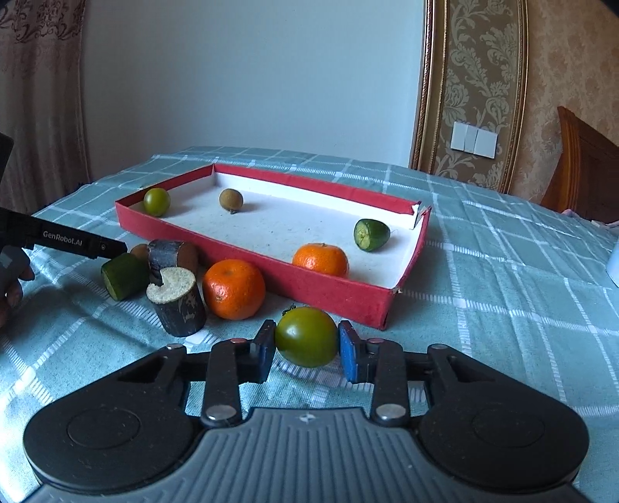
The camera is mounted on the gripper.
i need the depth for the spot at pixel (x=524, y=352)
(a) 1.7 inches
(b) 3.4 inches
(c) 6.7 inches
c
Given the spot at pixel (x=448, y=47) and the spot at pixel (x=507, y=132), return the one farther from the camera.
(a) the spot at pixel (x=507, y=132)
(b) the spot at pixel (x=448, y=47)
a
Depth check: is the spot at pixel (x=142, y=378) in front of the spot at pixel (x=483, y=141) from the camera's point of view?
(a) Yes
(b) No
a
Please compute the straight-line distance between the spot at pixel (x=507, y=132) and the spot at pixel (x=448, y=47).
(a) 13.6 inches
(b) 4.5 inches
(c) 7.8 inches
a
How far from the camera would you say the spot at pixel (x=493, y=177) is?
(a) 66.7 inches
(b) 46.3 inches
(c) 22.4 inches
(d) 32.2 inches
d
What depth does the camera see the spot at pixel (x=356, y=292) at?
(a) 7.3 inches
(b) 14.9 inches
a
